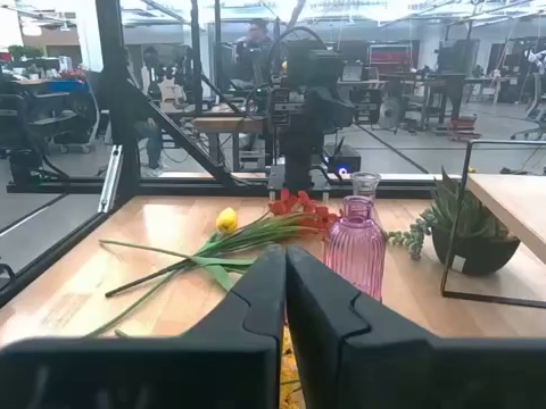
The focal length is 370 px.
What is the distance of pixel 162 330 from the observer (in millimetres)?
370

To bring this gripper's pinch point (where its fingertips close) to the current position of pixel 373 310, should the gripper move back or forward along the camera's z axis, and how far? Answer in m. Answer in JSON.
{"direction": "back", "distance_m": 0.040}

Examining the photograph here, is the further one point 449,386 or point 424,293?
point 424,293

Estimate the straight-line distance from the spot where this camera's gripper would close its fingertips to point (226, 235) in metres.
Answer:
0.472

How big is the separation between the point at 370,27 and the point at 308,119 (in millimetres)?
4104

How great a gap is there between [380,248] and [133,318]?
0.263 metres

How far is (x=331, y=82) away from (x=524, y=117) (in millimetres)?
4934

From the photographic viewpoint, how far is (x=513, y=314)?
1.327 ft

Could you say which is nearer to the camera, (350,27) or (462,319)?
(462,319)

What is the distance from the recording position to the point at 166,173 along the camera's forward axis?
2.990 feet

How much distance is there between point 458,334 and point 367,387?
37.2 centimetres

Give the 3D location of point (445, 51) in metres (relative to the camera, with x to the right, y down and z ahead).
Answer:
(1.964, -1.752, 4.338)

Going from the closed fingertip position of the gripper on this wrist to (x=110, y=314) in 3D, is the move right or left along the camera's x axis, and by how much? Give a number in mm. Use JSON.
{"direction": "left", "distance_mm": 180}

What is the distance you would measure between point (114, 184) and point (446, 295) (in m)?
0.595

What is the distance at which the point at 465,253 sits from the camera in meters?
0.460

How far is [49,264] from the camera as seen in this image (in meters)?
0.497

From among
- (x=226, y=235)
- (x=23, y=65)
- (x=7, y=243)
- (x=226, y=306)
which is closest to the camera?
(x=226, y=306)

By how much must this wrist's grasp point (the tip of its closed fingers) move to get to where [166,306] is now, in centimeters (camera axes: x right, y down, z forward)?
(-12.3, 9.5, 29.8)

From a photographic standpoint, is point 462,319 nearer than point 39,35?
Yes

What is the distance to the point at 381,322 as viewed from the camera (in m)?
0.066

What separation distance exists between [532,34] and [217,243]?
208.17 inches

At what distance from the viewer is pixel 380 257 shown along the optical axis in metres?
0.365

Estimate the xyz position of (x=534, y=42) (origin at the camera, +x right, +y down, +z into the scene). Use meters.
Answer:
(2.978, -1.856, 4.390)

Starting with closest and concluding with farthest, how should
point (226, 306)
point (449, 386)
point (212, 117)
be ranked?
1. point (449, 386)
2. point (226, 306)
3. point (212, 117)

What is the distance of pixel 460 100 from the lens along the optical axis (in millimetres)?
4496

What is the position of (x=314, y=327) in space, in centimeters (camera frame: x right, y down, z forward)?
(0.9, 2.6, 7.9)

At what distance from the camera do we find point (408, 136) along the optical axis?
4.617 m
